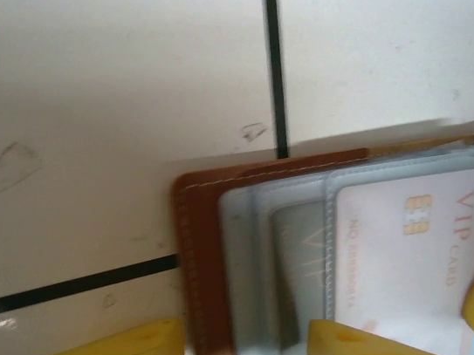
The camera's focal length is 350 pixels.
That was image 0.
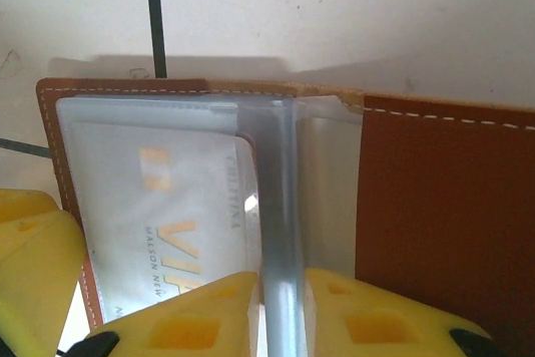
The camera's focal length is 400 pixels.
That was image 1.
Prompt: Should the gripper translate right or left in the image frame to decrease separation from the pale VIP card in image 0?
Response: Right.

